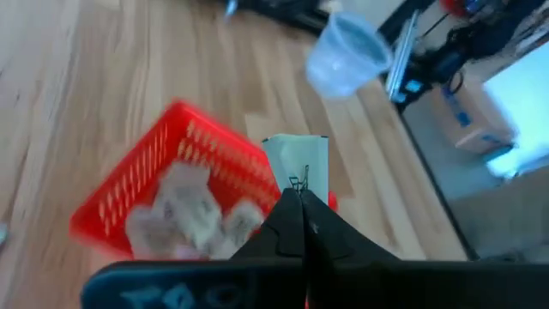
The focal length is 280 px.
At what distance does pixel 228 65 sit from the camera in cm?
34.0

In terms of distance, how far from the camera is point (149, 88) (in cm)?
26.6

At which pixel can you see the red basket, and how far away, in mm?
[163,175], 225 mm

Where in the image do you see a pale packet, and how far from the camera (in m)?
(298, 163), 0.109 m

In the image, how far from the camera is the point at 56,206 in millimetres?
182

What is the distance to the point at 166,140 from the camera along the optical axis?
207 millimetres

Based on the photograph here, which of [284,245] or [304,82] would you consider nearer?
[284,245]

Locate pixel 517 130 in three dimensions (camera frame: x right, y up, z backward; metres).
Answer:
(2.210, 0.247, -2.518)

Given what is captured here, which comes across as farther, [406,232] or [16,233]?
[406,232]

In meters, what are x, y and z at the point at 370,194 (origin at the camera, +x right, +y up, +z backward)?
(0.119, -0.048, -0.354)

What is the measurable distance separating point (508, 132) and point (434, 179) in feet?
8.696

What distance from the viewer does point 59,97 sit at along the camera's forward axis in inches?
8.62

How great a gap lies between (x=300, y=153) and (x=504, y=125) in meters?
3.078

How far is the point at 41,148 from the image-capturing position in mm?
195

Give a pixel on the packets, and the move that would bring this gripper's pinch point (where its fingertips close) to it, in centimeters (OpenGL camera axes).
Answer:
(193, 214), offset (-7.0, -2.2, -9.1)

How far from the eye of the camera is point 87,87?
23.4 centimetres

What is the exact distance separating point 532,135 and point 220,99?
3.161 metres

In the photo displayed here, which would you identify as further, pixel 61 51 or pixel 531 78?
pixel 531 78

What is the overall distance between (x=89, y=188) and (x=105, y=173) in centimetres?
1.5

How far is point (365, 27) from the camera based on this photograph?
0.424m
